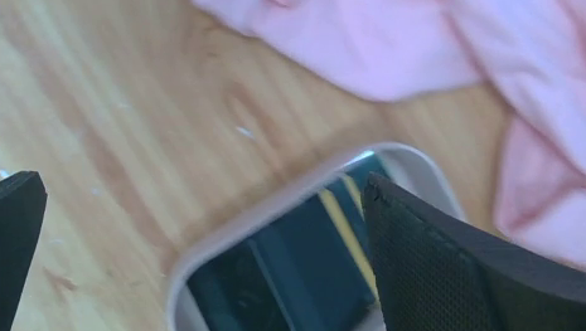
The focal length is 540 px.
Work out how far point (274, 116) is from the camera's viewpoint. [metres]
Its depth is about 0.362 metres.
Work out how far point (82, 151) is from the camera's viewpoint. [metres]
Its depth is about 0.325 metres.
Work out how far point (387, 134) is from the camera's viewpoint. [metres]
Its depth is about 0.388 metres.
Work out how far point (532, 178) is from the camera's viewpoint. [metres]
Its depth is about 0.407 metres.
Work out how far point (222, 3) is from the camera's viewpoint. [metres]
Its depth is about 0.327 metres.
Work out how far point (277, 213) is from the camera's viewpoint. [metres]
Its depth is about 0.326 metres.
